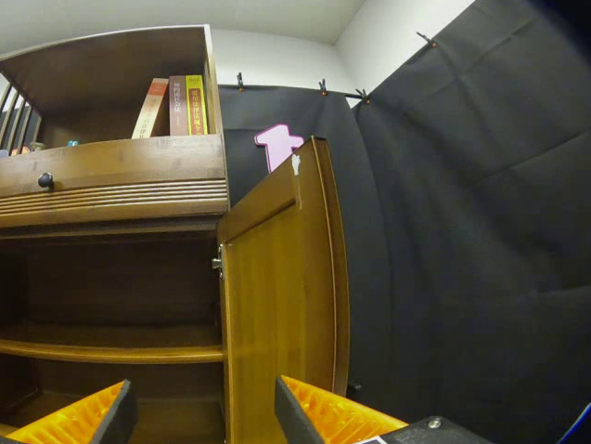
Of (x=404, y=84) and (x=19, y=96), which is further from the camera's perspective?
(x=404, y=84)

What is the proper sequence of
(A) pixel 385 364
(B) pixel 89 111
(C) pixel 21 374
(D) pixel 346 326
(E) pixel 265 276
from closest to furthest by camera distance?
(D) pixel 346 326
(E) pixel 265 276
(C) pixel 21 374
(B) pixel 89 111
(A) pixel 385 364

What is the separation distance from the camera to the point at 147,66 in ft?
2.234

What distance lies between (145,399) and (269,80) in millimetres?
2147

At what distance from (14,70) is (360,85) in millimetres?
2167

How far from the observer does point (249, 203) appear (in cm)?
30.4

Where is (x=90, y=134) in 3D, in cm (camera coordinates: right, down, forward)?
(-64.3, -35.3, 76.9)

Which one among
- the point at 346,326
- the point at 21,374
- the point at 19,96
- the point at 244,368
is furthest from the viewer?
the point at 19,96

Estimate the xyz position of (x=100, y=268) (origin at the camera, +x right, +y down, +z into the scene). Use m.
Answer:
(-0.533, 0.147, 0.684)

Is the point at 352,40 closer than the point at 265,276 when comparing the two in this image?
No

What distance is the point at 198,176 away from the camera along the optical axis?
1.434 feet

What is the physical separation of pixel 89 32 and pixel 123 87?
171.3cm

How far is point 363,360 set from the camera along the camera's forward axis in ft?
3.347

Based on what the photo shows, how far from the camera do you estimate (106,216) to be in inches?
14.48

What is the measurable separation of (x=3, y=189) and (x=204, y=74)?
590 mm

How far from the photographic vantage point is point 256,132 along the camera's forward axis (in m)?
1.149

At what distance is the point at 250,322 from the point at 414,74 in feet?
4.054

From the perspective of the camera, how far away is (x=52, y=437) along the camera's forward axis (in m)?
0.049

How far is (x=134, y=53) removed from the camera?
0.609 metres

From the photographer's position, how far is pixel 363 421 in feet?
0.293

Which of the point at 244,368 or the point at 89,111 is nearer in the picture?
the point at 244,368

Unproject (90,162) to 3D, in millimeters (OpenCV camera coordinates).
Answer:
(-319, -120, 386)

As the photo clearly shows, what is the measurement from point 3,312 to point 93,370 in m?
0.347
